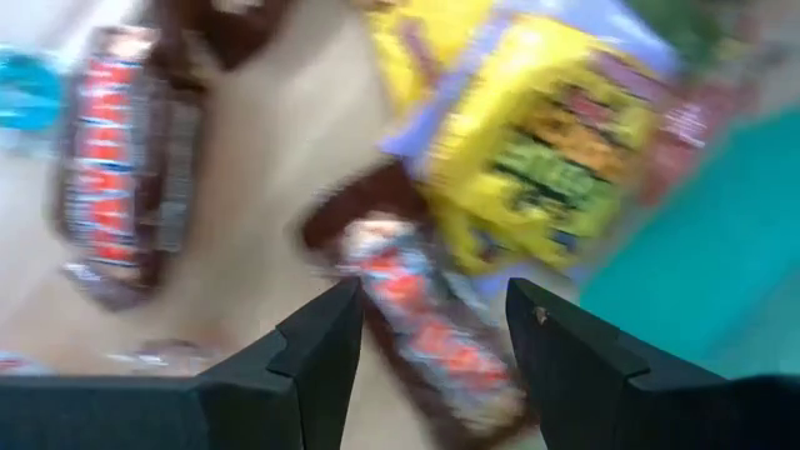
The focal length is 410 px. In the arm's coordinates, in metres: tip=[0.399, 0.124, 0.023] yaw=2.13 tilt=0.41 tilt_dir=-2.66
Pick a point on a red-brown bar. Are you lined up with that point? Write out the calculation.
Red-brown bar: pixel (431, 340)
Where the gripper would land: (437, 296)
Offset right in the image: about -0.002 m
Offset up in the image: about -0.012 m
Image right, in the arm's axes = (cos(yaw), sin(yaw)) = (cos(2.13), sin(2.13)) = (-0.531, 0.848)
Image up, in the arm's axes = (-sin(yaw), cos(yaw)) = (-0.848, -0.531)
Move = offset right * image right + offset up * image up = -0.002 * (-0.531, 0.848) + (-0.012) * (-0.848, -0.531) = (0.011, 0.005) m
New position = tip + move = (0.399, 0.124) + (0.011, 0.005) = (0.410, 0.129) m
Length of the move = sqrt(0.011^2 + 0.005^2) = 0.012 m
Lined up (within 0.02 m)? 0.012 < 0.02, so yes
